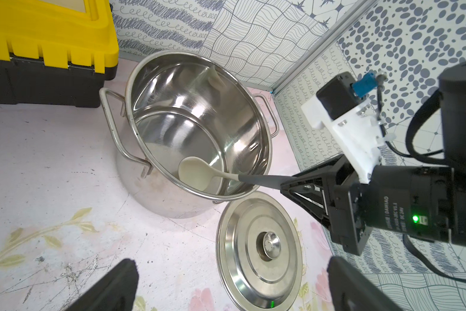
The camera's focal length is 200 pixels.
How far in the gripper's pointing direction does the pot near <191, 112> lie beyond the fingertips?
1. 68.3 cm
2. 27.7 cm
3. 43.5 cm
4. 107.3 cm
3
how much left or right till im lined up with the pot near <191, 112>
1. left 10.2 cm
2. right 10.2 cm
1
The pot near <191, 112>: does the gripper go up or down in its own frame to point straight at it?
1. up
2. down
2
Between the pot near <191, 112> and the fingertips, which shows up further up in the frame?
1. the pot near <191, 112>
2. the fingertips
1
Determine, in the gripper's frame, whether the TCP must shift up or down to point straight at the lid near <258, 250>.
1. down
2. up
1
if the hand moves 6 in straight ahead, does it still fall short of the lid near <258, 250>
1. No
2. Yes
2
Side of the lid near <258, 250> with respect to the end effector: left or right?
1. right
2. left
1
